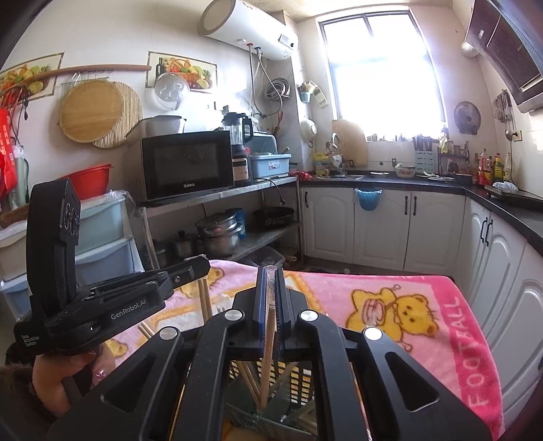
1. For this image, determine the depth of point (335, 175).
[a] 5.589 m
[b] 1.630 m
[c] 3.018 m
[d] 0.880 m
[b]
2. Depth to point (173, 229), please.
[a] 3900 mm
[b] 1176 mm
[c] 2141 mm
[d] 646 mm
[b]
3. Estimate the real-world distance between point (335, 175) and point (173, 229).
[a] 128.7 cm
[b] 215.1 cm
[a]
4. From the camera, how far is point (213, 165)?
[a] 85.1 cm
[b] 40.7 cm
[a]
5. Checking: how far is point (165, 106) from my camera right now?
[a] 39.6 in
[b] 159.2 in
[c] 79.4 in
[a]
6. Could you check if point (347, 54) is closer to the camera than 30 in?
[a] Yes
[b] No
[b]
